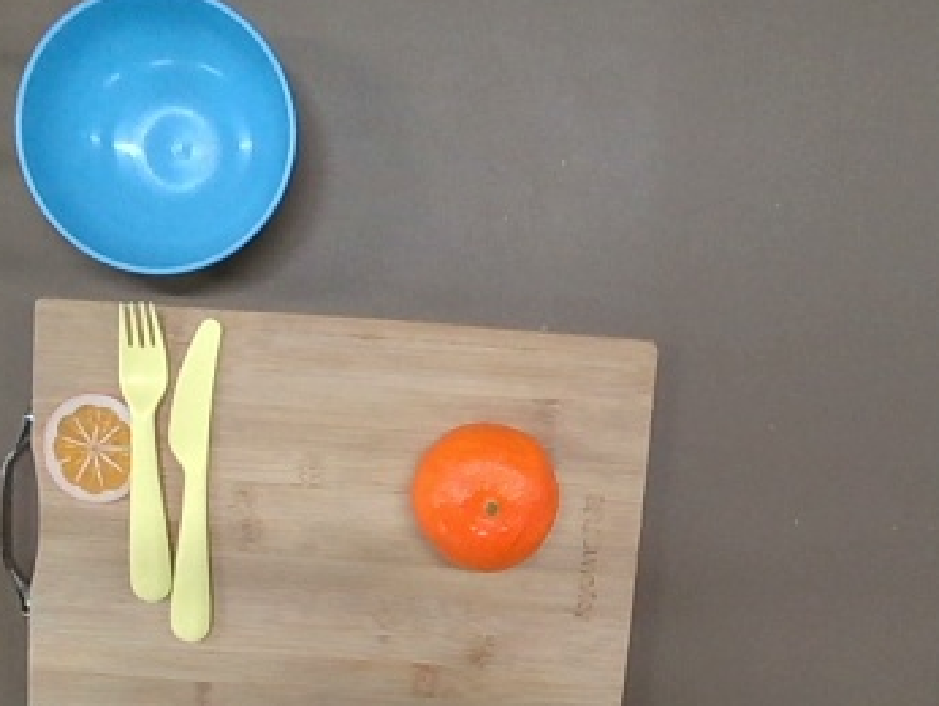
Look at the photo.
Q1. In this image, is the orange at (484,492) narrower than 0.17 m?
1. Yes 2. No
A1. 1

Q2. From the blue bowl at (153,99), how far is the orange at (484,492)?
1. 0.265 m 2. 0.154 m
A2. 1

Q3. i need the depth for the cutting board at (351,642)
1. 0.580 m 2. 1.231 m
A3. 1

